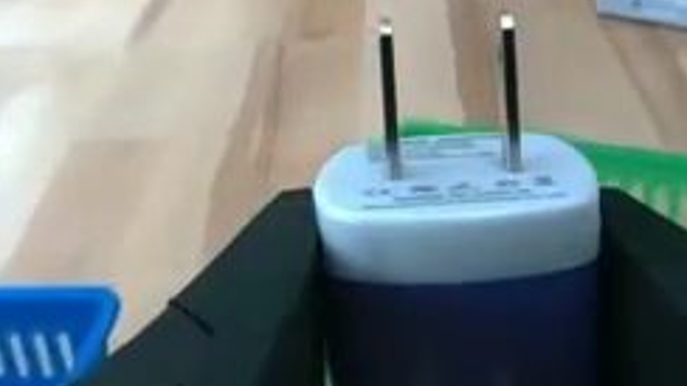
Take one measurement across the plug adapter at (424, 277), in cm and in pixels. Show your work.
Physical span ≈ 2.5 cm
Endpoints: (326, 282), (598, 269)
Apparent span = sqrt((598 - 326)^2 + (282 - 269)^2) = 272 px
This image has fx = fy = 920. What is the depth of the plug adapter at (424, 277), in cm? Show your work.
Distance = focal length * physical span / apparent span = 920 * 2.5 / 272 = 8.5 cm
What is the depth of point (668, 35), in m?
0.424
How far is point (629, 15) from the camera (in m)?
0.441
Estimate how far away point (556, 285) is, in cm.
8.3
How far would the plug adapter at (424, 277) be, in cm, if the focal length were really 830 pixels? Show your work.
Distance = focal length * physical span / apparent span = 830 * 2.5 / 272 = 7.6 cm
